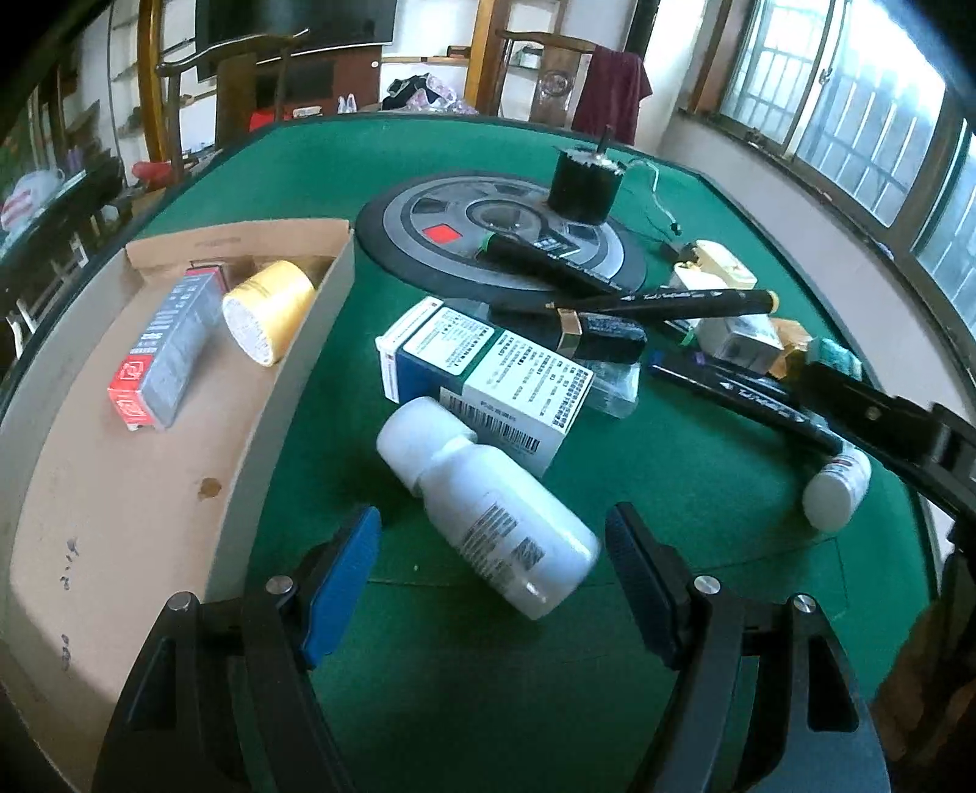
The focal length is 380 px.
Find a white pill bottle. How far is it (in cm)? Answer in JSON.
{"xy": [489, 507], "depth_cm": 10.2}
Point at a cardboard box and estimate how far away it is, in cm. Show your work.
Pixel: (520, 394)
Edges: (387, 331), (571, 427)
Size in the image = √((571 − 387)² + (427 − 331)²) = 208 px
Actual size ≈ 7.4 cm
Depth = focal length × actual size ÷ size in the image = 380 × 7.4 ÷ 208 = 13.5 cm
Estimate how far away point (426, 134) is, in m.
0.404
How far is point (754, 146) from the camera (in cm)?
93.1
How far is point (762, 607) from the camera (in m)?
0.062
